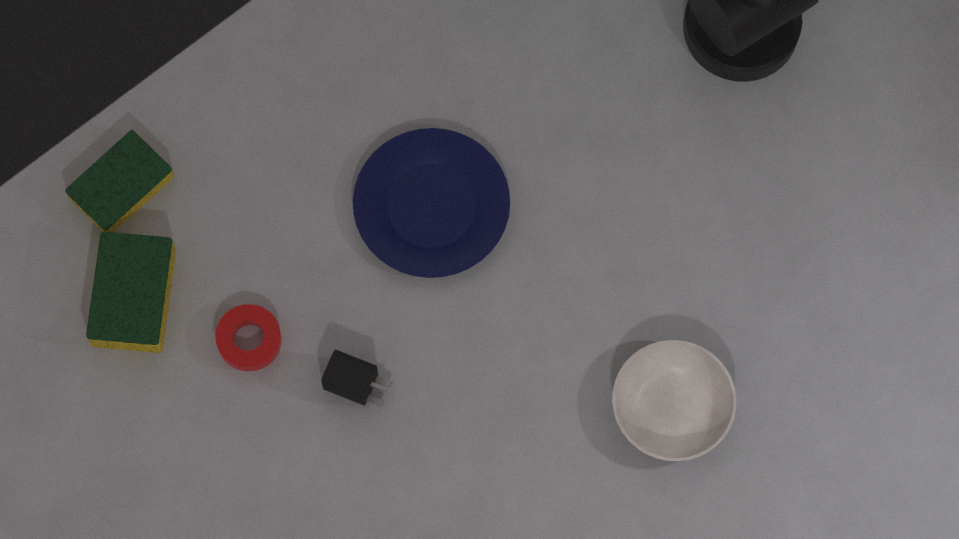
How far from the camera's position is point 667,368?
2467 mm

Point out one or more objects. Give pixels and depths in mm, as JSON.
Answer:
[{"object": "bowl", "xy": [674, 400], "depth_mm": 2461}, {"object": "charger", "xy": [354, 379], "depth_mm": 2425}]

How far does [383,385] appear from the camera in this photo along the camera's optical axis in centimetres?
245.6

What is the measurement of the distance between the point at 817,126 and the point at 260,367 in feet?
2.11

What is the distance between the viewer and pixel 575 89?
2.56 m

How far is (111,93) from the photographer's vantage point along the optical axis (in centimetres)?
335.2

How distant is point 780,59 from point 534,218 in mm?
311

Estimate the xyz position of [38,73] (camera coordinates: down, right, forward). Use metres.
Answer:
(-0.274, -0.617, 3.360)

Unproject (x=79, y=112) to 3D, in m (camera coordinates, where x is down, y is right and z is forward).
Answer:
(-0.219, -0.557, 3.344)

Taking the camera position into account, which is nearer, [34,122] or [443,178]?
[443,178]

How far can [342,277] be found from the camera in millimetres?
2501

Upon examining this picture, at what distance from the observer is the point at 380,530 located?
7.959 feet

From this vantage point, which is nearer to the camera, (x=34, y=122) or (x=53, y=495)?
(x=53, y=495)

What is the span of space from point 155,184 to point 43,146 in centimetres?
87.3

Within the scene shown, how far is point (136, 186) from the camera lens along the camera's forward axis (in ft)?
8.20

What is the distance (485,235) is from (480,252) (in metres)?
0.02

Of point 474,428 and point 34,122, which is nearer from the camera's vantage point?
point 474,428

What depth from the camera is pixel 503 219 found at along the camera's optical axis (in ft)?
8.22
